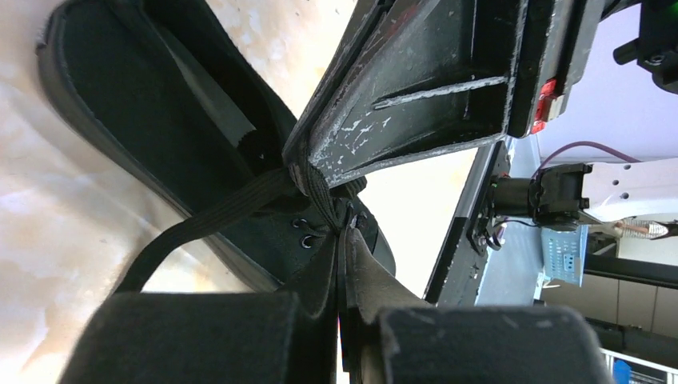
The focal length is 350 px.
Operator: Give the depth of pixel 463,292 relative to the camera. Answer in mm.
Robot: 498
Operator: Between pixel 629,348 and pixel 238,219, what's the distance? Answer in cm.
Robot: 486.2
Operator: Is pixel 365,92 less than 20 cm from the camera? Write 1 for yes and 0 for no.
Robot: 1
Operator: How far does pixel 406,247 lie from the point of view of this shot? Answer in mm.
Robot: 377
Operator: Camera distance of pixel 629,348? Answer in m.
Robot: 3.573
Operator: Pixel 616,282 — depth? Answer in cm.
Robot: 377.3
